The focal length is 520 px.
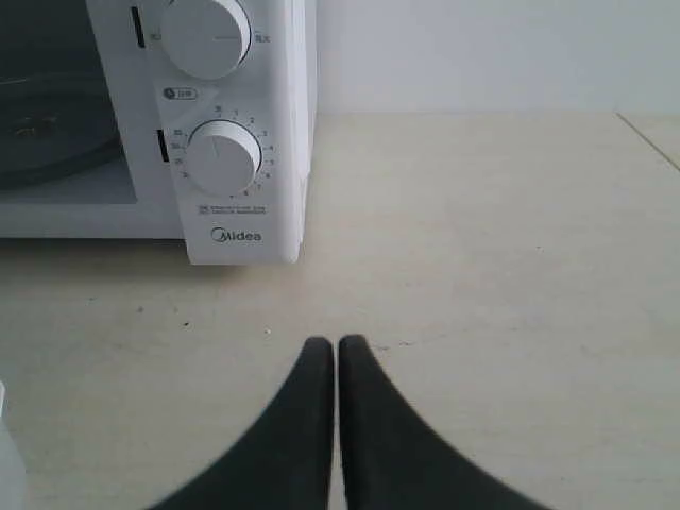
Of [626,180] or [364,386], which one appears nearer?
[364,386]

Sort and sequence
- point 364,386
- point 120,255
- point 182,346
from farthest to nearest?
point 120,255
point 182,346
point 364,386

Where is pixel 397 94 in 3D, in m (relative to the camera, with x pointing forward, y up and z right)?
(0.657, 0.175, 0.075)

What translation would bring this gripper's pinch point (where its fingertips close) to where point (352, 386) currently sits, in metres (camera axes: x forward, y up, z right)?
(-0.025, 0.006, 0.001)

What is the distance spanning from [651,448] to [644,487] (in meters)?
0.026

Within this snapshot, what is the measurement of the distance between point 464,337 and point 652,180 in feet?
1.047

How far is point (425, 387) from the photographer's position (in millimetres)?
327

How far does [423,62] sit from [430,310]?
1.191ft

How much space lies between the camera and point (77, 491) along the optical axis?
0.902 ft

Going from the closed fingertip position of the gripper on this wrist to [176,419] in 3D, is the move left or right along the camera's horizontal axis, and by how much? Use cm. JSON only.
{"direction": "left", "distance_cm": 9.6}

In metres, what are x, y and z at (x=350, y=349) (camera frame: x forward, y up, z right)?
(0.112, -0.025, 0.003)

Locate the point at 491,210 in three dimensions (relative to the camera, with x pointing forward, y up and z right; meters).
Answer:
(0.493, 0.022, 0.144)

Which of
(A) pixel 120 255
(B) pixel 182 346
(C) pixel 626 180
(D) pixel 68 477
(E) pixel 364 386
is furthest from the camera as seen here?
(C) pixel 626 180

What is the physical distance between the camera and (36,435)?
30.2 centimetres

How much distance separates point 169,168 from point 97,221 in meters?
0.073

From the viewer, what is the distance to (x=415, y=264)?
16.79 inches

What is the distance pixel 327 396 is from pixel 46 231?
1.180ft

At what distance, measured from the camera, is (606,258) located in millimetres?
432

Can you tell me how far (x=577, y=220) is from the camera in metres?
0.478

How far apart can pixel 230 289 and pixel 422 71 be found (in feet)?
1.259

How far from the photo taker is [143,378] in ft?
1.097

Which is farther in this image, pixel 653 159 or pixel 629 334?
pixel 653 159

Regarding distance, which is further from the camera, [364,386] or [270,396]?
[270,396]

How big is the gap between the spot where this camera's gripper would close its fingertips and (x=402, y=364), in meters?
0.231

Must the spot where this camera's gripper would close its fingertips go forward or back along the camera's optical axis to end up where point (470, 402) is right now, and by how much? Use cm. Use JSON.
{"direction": "forward", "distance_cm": 19.8}

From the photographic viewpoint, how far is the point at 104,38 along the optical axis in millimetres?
293

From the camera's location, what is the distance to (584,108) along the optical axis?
671mm
